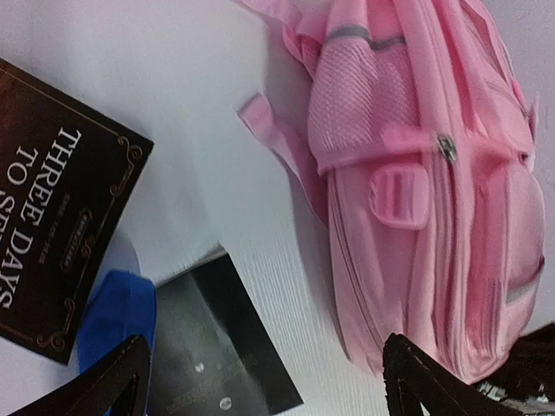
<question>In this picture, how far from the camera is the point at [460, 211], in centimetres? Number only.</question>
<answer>14.7</answer>
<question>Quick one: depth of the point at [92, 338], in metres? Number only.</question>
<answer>0.123</answer>
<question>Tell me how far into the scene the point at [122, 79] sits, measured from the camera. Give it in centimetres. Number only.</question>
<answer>16.1</answer>
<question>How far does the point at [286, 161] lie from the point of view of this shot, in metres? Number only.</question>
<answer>0.219</answer>
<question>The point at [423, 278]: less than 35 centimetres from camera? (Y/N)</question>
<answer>Y</answer>
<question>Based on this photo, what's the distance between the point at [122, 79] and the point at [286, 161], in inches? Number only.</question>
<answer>5.1</answer>
